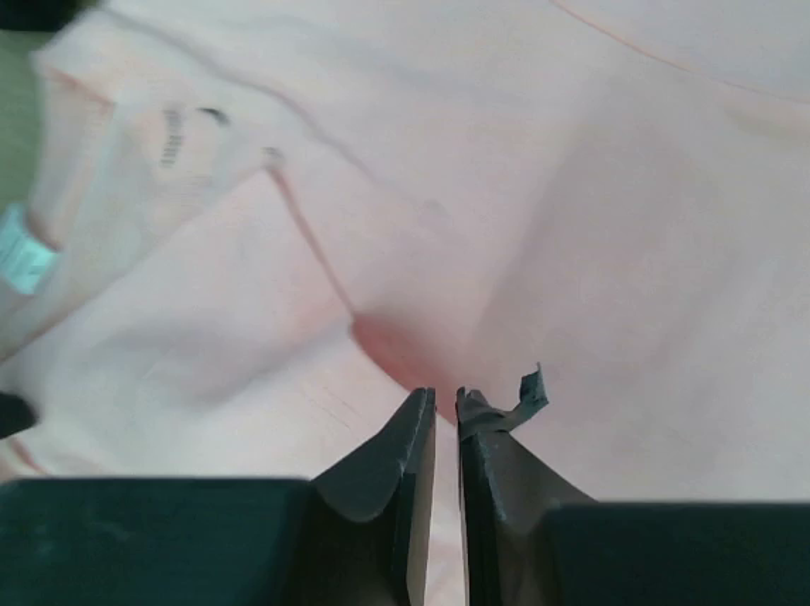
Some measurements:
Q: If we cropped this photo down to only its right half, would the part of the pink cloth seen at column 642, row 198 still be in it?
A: yes
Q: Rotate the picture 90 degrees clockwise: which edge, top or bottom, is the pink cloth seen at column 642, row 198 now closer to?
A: bottom
